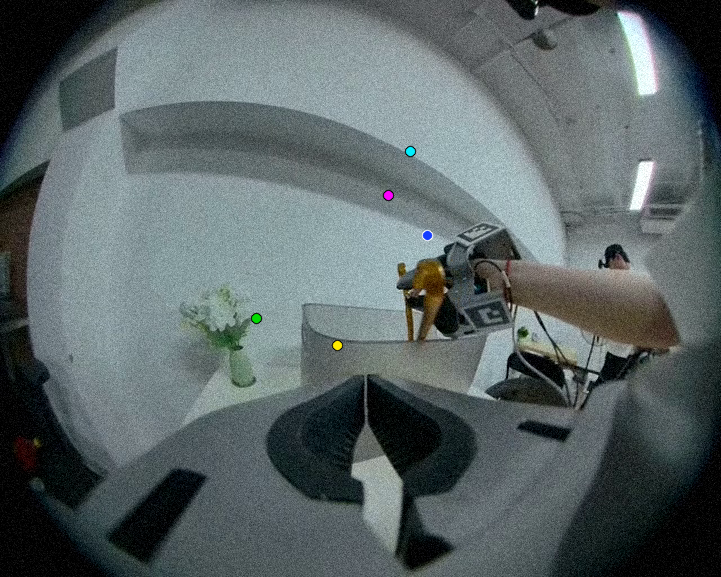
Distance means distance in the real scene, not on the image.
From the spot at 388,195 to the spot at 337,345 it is 24.4 in.
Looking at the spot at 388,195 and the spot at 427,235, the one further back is the spot at 427,235.
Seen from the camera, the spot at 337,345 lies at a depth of 7.2 in.
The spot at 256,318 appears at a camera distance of 18.1 in.
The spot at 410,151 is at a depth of 17.7 in.
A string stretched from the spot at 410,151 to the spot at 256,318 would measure 28.1 in.
